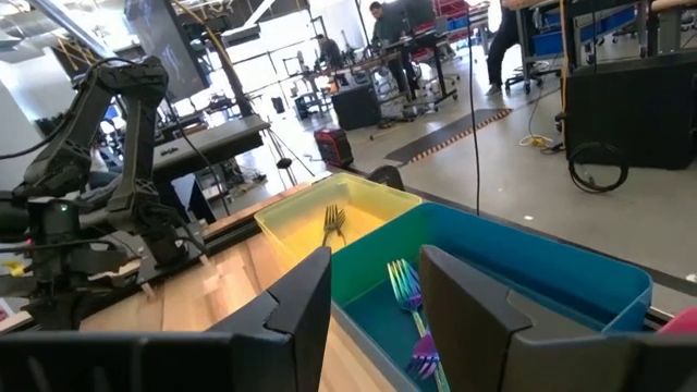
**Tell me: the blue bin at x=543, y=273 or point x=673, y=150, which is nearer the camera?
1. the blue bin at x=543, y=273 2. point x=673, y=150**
1. the blue bin at x=543, y=273

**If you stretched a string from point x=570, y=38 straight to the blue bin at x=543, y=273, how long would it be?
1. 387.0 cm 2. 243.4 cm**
2. 243.4 cm

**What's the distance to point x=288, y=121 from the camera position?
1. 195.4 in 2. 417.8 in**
1. 195.4 in

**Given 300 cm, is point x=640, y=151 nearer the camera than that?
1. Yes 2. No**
1. Yes

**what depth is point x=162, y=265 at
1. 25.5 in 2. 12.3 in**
1. 25.5 in

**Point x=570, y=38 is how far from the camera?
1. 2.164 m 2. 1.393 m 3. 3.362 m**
1. 2.164 m

